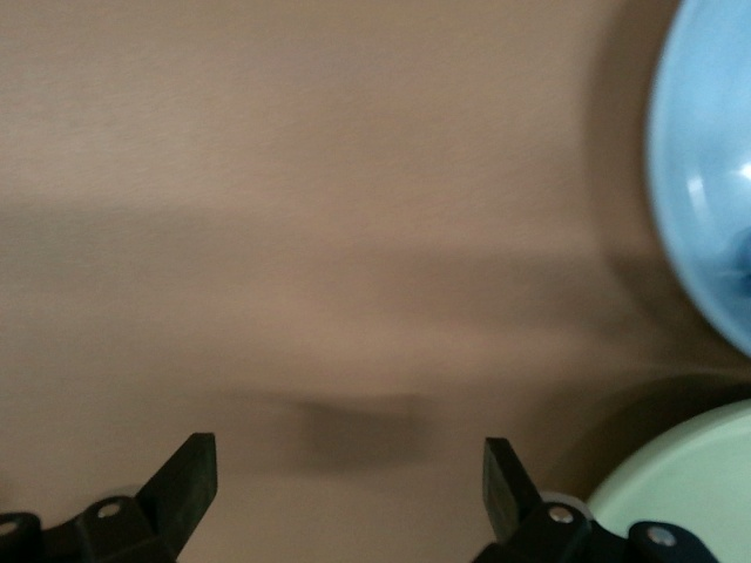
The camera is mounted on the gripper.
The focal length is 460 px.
[request] If the photo were flipped vertically, which side would the smooth green plate at pixel (687, 480) be on, left or right?
[reply] right
[request] In photo terms, if a rope tied to the smooth green plate at pixel (687, 480) is pulled leftwards, does the smooth green plate at pixel (687, 480) move away from the centre or toward the centre?
[reply] toward the centre
[request] Would nudging the camera leftward bring the blue plate at pixel (699, 112) closer to the middle of the view?
[reply] no
